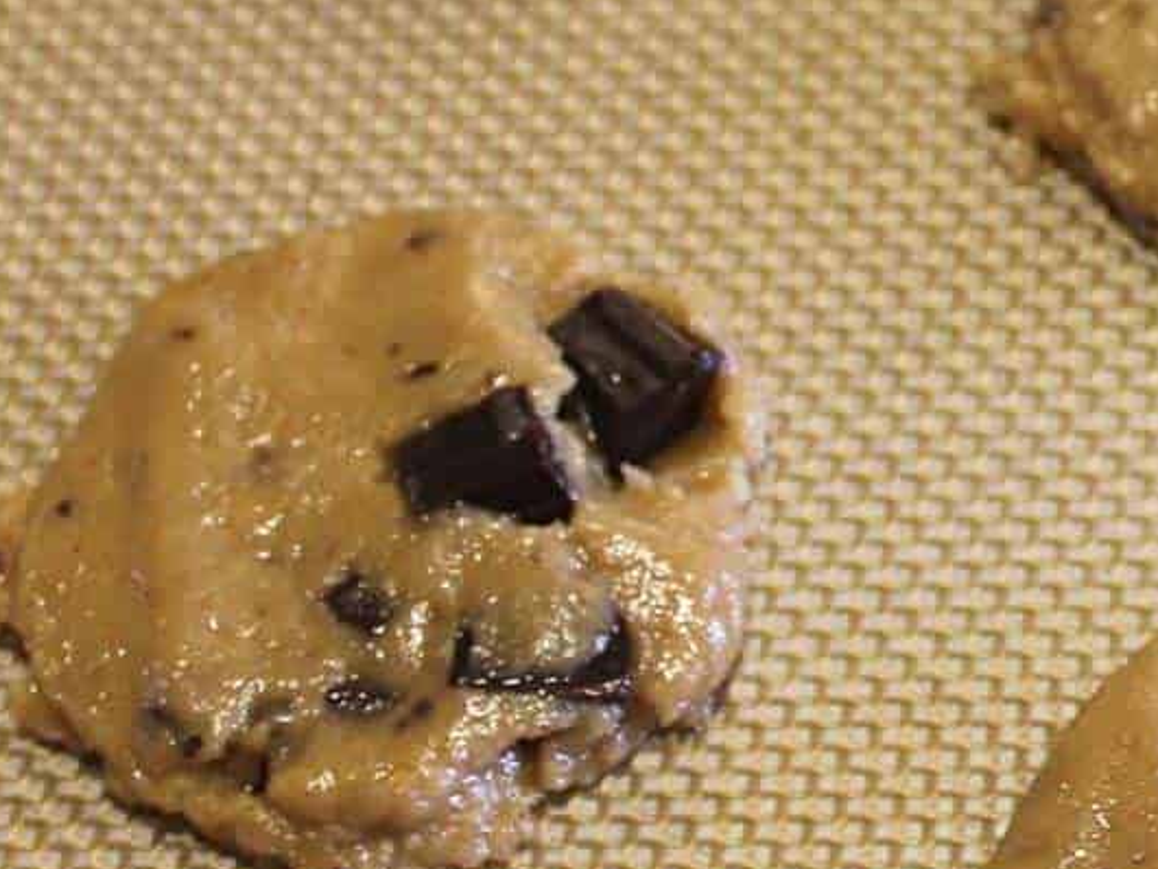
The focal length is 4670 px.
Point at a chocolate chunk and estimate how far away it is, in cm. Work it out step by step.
Position in the image: (634, 374)
Opposite edges: (584, 298), (676, 439)
Size in the image = √((676 - 584)² + (439 - 298)²) = 168 px
Real size ≈ 1.4 cm
Distance from the camera = focal length × real size / size in the image = 4670 × 1.4 / 168 = 38.9 cm
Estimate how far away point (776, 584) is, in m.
0.396
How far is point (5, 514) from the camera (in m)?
0.400
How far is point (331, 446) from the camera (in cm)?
39.4
